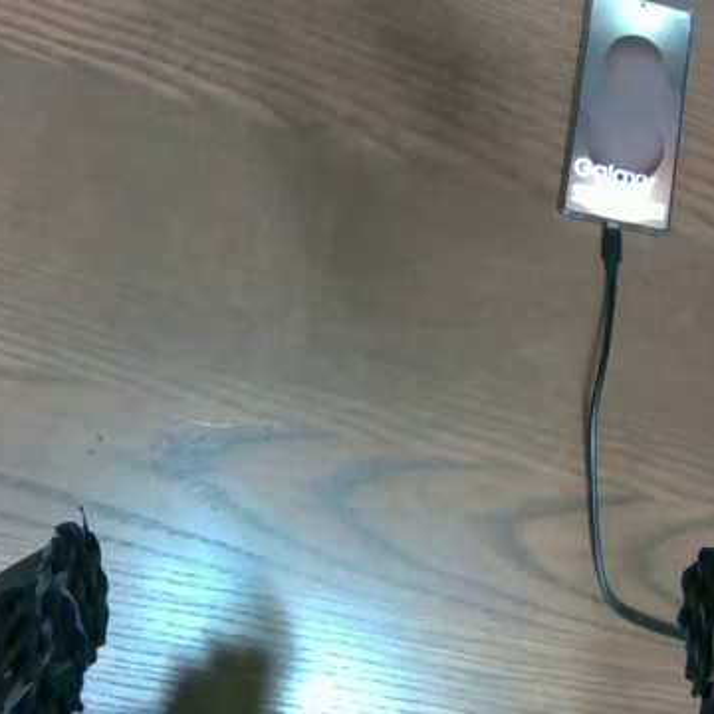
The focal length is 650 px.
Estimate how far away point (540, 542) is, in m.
0.415
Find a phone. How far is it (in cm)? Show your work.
Pixel: (635, 42)
Opposite edges: (574, 105), (680, 119)
Apparent size = √((680 − 574)² + (119 − 105)²) = 107 px
True size ≈ 7.6 cm
Depth = focal length × true size / apparent size = 650 × 7.6 / 107 = 46.2 cm
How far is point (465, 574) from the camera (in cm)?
40.6
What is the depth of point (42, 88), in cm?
38.3
